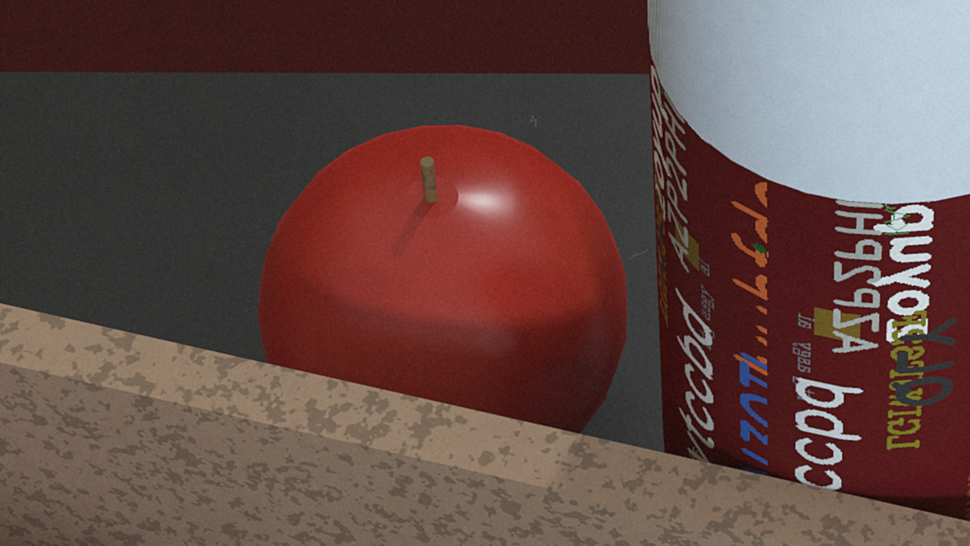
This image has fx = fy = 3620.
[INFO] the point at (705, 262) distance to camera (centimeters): 58.7
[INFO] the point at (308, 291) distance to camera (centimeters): 67.2
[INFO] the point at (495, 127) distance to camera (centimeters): 76.9
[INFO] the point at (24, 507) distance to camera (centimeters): 67.6
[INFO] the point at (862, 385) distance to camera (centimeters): 58.9
